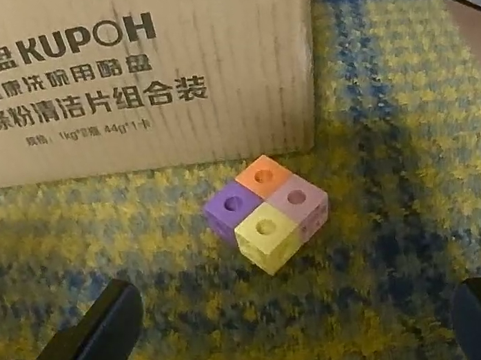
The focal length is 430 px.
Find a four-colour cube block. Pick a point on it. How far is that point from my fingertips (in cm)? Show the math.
Where the fingertips would meet: at (298, 283), depth ≈ 12.9 cm
Four-colour cube block: at (268, 210), depth ≈ 18.2 cm
Forward = object depth - fingertip depth = 18.2 - 12.9 = 5.3 cm
Right of the fingertips ≈ -1.2 cm
Down from the fingertips ≈ -1.8 cm
Total distance = √(forward² + right² + down²) = √(5.3² + (-1.2)² + (-1.8)²) = 5.7 cm
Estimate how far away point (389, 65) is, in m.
0.28
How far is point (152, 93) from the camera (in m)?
0.18
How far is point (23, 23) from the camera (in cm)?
14.4
